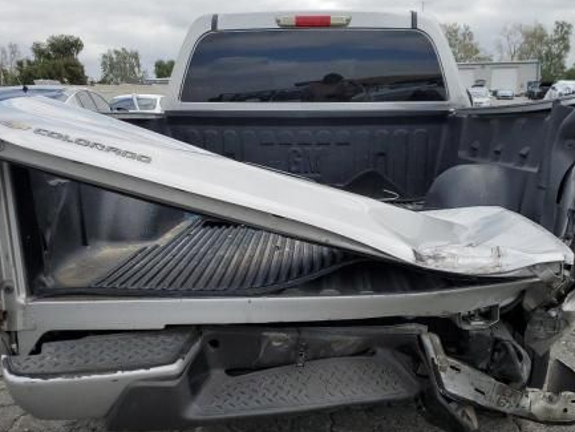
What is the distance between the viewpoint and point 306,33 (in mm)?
4249

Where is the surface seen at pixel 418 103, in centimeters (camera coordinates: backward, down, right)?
(-424, -76, 89)

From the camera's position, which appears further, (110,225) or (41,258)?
(110,225)

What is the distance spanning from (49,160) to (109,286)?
0.66 m

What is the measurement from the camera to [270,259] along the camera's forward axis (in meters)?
2.71

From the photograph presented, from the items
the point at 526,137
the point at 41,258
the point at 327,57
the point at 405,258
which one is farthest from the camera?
the point at 327,57

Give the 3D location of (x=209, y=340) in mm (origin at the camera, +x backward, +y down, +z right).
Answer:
(-2221, 447, -280)

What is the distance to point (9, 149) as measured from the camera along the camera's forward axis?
74.7 inches

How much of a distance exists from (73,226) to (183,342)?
36.0 inches

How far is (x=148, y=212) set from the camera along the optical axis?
337 cm

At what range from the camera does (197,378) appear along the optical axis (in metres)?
2.20

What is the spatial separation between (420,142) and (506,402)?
2.26 m

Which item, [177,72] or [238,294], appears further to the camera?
[177,72]

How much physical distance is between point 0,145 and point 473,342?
69.5 inches

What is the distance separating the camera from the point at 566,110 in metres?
2.43

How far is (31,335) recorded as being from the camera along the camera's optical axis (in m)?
2.25

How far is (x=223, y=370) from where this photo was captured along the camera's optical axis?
7.49 feet

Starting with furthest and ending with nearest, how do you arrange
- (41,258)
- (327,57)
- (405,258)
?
(327,57)
(41,258)
(405,258)

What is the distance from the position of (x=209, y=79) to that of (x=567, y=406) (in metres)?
3.07

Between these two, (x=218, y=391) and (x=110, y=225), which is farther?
(x=110, y=225)

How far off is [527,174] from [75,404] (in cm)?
211

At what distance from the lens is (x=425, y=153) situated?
14.0ft

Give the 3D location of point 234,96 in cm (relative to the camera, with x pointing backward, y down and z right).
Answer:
(-435, -82, -36)
